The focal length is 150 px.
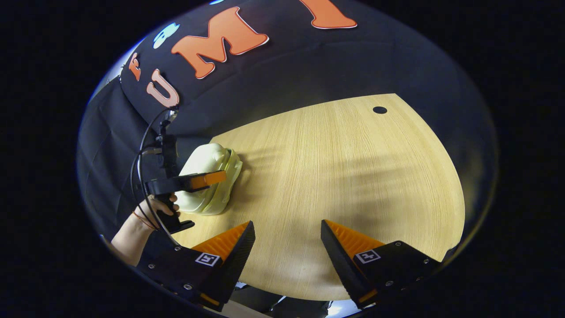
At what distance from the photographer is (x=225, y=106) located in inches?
24.71

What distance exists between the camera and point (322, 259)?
8.87 inches

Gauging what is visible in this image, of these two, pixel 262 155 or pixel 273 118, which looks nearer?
pixel 262 155

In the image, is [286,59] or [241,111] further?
[241,111]

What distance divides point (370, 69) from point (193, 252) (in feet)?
2.239

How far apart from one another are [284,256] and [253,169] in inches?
13.60

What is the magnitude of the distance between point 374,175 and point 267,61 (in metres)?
0.550

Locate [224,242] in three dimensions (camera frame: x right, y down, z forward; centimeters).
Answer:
(-5.1, 7.9, 9.8)

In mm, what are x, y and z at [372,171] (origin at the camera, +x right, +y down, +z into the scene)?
(223, 23, 302)

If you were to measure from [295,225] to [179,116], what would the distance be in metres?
0.928

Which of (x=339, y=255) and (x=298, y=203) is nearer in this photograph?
(x=339, y=255)

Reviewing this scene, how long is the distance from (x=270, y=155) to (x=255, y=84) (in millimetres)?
351

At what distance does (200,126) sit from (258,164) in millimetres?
591

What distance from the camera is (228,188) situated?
1.439 feet

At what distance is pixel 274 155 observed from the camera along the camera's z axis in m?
0.502

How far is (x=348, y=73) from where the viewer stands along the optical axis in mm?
396

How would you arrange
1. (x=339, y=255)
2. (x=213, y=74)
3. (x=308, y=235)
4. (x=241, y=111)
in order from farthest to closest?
(x=241, y=111)
(x=213, y=74)
(x=308, y=235)
(x=339, y=255)

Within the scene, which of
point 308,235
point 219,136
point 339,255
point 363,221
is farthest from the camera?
point 219,136

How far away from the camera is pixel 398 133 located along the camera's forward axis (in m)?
0.319

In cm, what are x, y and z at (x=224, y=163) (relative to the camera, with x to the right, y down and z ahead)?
(-19.2, 0.2, 44.1)

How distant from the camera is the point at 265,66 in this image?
0.421 metres

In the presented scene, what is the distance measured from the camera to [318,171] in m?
0.379

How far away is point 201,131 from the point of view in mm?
833
